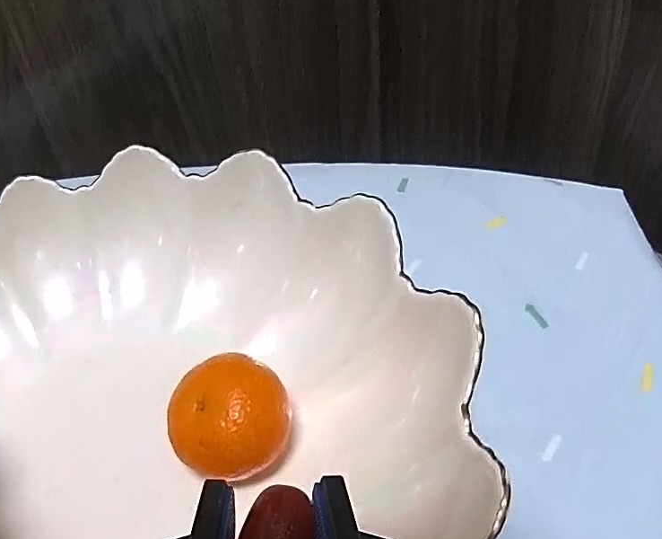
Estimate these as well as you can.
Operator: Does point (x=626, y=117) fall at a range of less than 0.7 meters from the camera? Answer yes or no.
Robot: Yes.
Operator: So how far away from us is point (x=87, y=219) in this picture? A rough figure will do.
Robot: Close to 25 centimeters.
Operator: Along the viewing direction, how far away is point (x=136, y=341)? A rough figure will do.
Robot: Close to 25 centimeters.
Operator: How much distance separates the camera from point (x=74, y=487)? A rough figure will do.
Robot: I'd estimate 20 centimeters.
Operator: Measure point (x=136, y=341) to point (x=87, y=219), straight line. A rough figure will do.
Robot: I'd say 7 centimeters.
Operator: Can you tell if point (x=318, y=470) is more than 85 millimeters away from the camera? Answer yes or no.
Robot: Yes.
